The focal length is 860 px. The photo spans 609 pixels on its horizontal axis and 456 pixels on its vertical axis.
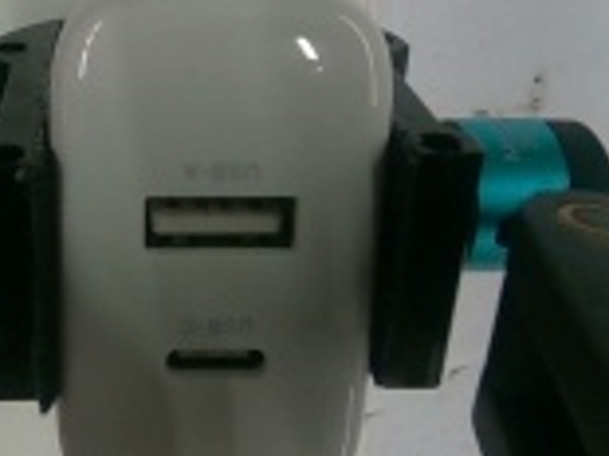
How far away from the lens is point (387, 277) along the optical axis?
0.318 ft

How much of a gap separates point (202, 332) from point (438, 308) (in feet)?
0.083

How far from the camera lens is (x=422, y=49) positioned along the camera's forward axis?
16.0cm

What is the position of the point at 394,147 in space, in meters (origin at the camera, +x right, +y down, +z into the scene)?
(0.009, -0.009, 0.094)

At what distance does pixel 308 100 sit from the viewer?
89 mm

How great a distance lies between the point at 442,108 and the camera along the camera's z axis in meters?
0.164

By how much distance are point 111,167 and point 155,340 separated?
0.068 ft

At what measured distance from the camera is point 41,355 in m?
0.091

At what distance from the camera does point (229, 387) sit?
0.325ft

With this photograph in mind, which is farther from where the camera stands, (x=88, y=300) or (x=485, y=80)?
(x=485, y=80)

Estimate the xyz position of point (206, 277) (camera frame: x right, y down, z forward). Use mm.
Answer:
(-11, 5, 93)

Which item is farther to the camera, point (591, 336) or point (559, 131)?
point (559, 131)

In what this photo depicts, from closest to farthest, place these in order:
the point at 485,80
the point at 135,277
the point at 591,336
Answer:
the point at 591,336, the point at 135,277, the point at 485,80

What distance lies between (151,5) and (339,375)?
0.047 m

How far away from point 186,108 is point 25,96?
0.019m

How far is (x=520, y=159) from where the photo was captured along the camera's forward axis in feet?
0.326

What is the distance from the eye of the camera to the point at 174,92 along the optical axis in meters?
0.086

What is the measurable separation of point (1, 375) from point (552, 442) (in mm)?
54

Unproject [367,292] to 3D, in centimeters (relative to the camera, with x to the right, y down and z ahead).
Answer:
(0.6, 0.7, 9.9)

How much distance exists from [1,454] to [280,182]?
0.076 m

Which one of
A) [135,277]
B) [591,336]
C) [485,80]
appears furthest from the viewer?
[485,80]

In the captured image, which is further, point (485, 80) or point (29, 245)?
point (485, 80)

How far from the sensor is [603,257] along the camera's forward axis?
8.1cm
